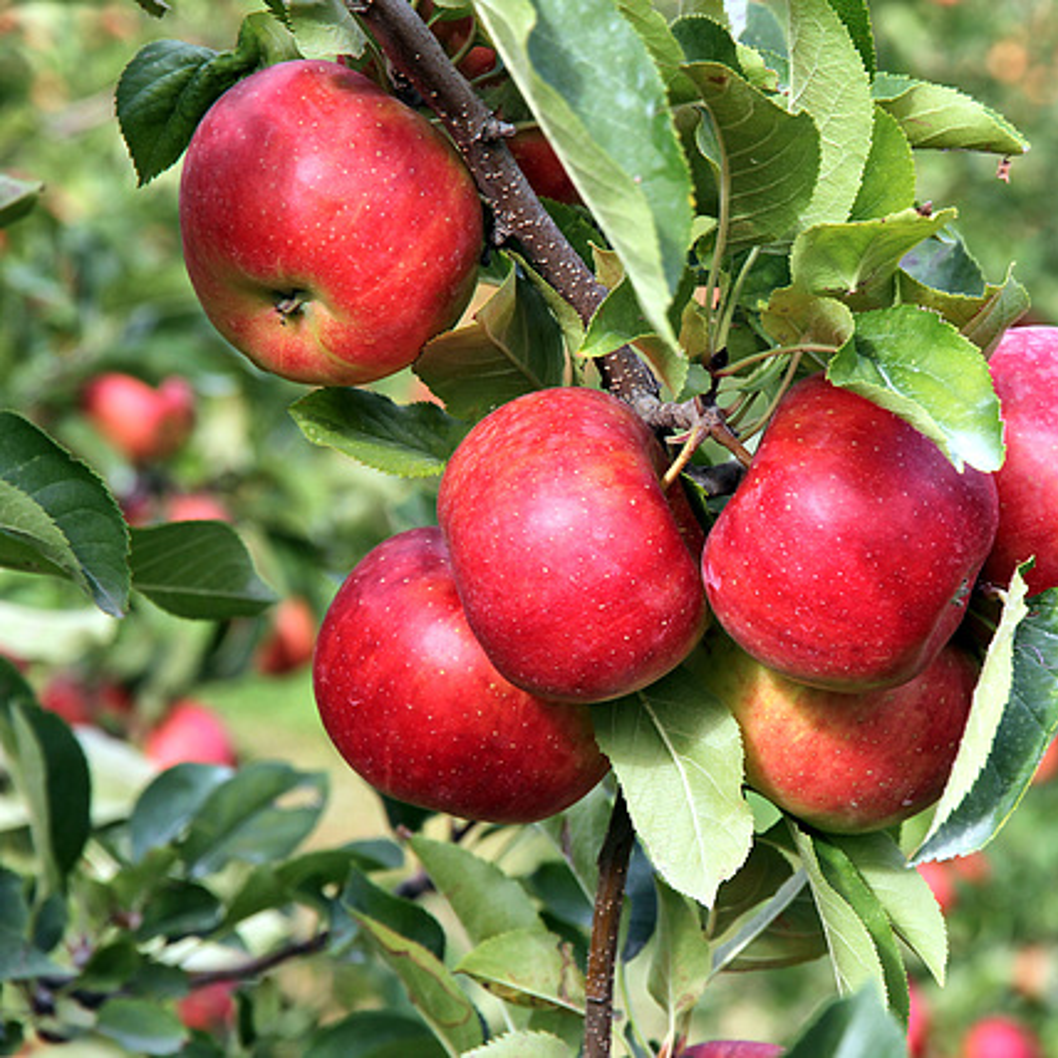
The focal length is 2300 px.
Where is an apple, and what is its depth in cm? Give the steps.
Position in the image: (325, 224)
Edge pixels: (246, 78), (402, 367)
Span in the image = sqrt((402 - 246)^2 + (367 - 78)^2) = 328 px
Physical span ≈ 8.4 cm
Distance = focal length * physical span / span in the image = 2300 * 8.4 / 328 = 58.9 cm
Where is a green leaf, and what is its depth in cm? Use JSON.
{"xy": [1019, 712], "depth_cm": 53.8}
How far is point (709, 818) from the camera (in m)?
0.579
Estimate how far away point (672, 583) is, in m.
0.564
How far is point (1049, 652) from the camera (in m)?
0.549
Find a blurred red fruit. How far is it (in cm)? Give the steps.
Position in the image: (139, 415)
Edge pixels: (83, 397), (192, 429)
Span in the image = sqrt((192 - 83)^2 + (429 - 397)^2) = 114 px
Physical span ≈ 6.9 cm
Distance = focal length * physical span / span in the image = 2300 * 6.9 / 114 = 139.2 cm
